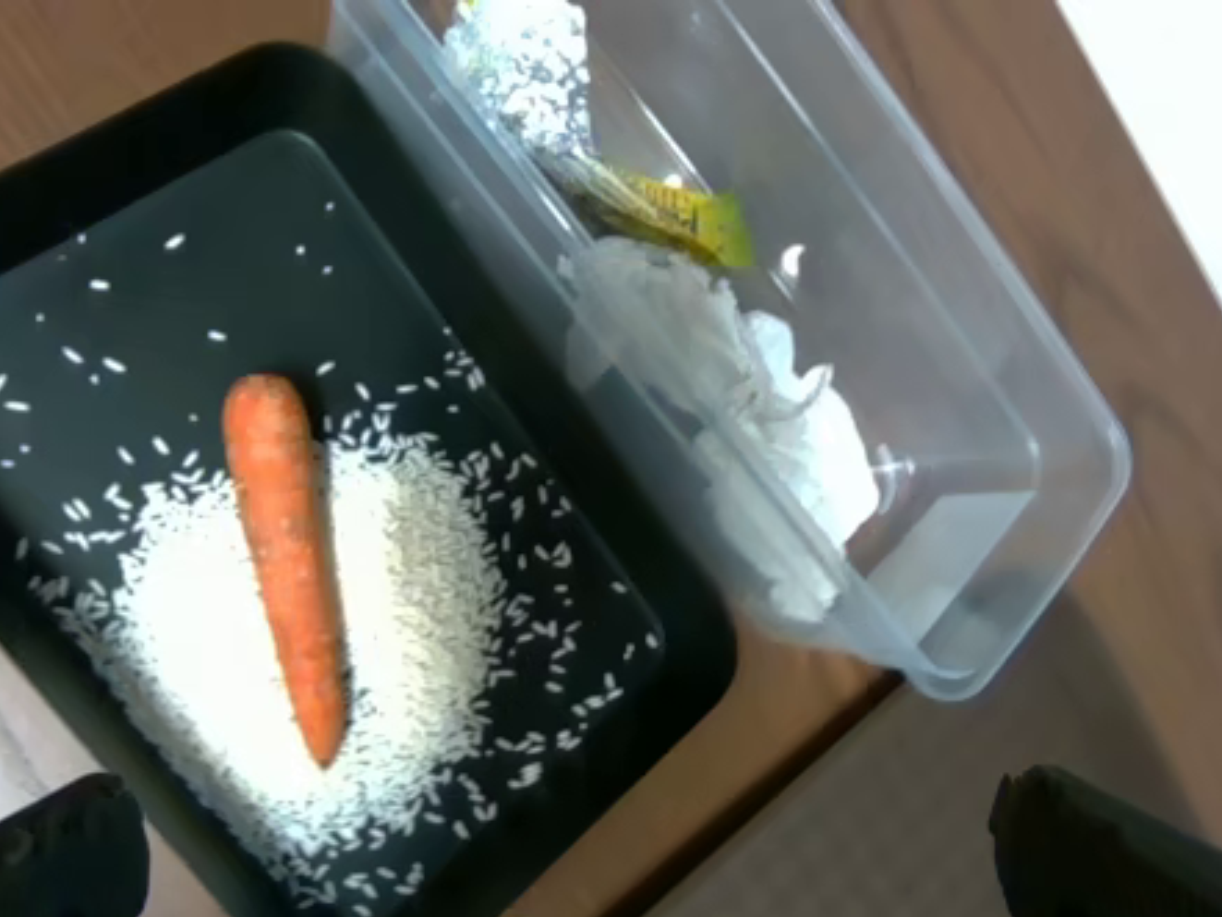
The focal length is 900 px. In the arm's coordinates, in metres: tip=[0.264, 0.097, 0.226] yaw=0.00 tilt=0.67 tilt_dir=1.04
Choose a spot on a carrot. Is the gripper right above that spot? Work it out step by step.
Carrot: pixel (270, 461)
Going straight down, the gripper lands at: (306, 667)
Offset right in the image ≈ -0.015 m
Offset up in the image ≈ 0.066 m
Image right, in the arm's axes = (cos(yaw), sin(yaw)) = (cos(0.00), sin(0.00)) = (1.000, 0.000)
Image up, in the arm's axes = (-sin(yaw), cos(yaw)) = (0.000, 1.000)
Move = offset right * image right + offset up * image up = -0.015 * (1.000, 0.000) + 0.066 * (0.000, 1.000) = (-0.015, 0.066) m
Goal = tip + move = (0.264, 0.097) + (-0.015, 0.066) = (0.249, 0.163) m
Length of the move = sqrt((-0.015)^2 + 0.066^2) = 0.068 m
Lined up (within 0.02 m)? 0.068 >= 0.02, so no
